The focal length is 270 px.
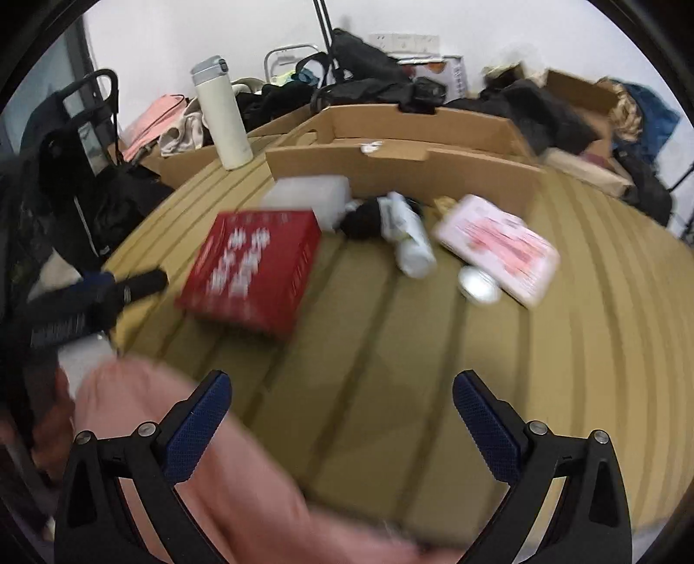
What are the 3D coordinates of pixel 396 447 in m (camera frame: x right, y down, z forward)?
(0.032, 0.092, 0.140)

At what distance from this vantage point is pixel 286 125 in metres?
0.639

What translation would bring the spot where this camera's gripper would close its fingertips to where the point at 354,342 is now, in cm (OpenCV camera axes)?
(0.7, -0.2, 6.0)

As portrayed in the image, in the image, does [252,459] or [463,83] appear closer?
[252,459]

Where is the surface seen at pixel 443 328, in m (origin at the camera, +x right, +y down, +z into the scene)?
(0.073, 0.025, 0.184)

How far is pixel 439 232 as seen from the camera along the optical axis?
220mm

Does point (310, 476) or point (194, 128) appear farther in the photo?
point (194, 128)

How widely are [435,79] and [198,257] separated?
0.871 metres

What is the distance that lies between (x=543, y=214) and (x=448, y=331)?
224 millimetres

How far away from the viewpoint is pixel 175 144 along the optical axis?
23.82 inches

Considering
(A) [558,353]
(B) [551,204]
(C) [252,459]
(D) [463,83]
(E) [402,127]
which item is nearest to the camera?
(C) [252,459]

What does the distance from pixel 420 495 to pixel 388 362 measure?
92 mm

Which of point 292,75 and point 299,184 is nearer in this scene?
point 299,184

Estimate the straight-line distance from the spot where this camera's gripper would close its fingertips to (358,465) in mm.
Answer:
67

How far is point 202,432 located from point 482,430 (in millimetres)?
101

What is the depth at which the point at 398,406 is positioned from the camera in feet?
0.510

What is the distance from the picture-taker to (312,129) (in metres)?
0.360

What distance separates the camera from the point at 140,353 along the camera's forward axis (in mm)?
209

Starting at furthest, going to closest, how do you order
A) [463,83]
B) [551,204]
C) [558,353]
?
[463,83] > [551,204] > [558,353]

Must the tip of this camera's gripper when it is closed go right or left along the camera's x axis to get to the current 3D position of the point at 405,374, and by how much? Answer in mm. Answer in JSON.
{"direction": "right", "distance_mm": 41}

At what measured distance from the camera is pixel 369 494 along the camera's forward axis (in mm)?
124

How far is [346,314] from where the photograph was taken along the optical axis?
20.4 cm

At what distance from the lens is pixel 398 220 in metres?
0.220

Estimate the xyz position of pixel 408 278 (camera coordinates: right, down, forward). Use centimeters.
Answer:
(5.5, -1.3, 21.6)

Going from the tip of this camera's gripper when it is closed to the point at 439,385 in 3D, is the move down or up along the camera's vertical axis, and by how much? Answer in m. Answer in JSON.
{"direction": "down", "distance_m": 0.023}

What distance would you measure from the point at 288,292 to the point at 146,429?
137mm

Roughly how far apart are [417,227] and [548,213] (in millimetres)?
210
